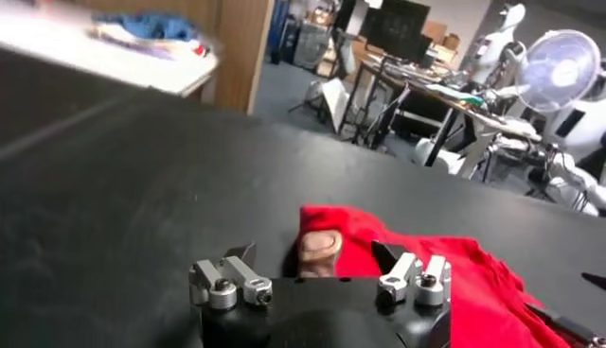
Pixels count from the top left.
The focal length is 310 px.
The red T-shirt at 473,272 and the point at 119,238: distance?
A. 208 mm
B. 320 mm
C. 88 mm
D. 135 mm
B
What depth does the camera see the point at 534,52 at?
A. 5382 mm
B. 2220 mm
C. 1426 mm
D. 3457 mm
C
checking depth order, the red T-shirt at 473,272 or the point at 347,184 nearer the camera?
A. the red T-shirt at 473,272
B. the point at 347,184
A
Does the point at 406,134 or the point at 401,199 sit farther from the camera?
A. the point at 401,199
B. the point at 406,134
B
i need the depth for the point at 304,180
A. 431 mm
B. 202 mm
A
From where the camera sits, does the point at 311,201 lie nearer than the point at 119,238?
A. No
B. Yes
A
